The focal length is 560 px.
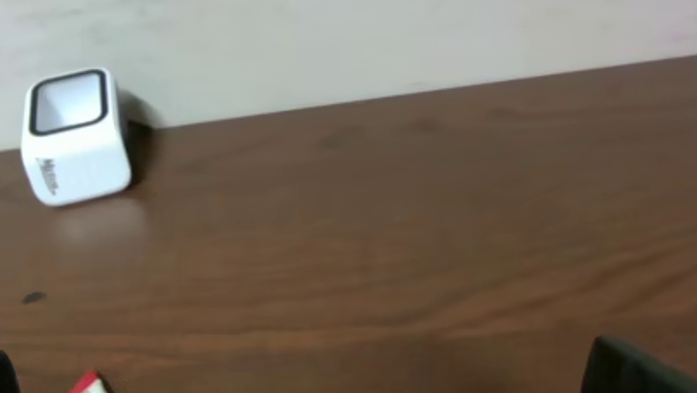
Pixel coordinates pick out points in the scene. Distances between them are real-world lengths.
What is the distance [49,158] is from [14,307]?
0.140m

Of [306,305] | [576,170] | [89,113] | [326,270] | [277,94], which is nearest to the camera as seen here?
[306,305]

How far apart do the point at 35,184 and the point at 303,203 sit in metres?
0.239

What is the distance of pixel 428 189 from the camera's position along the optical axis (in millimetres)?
451

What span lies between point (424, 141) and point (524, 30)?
17.2cm

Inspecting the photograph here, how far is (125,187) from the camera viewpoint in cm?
50.3

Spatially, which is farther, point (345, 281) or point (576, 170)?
point (576, 170)

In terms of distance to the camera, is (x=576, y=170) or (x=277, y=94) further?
(x=277, y=94)

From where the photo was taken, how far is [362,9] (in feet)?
1.841

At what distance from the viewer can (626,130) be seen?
49.4 centimetres

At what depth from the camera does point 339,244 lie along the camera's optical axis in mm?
401

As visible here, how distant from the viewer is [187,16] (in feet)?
1.808

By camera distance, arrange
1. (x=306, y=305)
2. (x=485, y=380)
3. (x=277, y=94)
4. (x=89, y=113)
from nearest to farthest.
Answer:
(x=485, y=380) → (x=306, y=305) → (x=89, y=113) → (x=277, y=94)

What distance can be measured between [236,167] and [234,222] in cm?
9.3

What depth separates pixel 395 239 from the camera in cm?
40.0

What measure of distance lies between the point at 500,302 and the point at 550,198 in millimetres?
117

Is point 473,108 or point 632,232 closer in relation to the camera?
point 632,232

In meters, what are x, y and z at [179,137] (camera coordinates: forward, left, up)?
(0.583, 0.181, 0.063)

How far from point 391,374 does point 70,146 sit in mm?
336

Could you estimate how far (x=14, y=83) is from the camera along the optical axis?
57.4 cm

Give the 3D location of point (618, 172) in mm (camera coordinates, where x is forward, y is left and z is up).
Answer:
(442, -200, 18)

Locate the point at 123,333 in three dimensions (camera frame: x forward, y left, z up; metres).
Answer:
(0.345, 0.143, -0.087)

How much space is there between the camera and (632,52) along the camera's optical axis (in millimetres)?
604
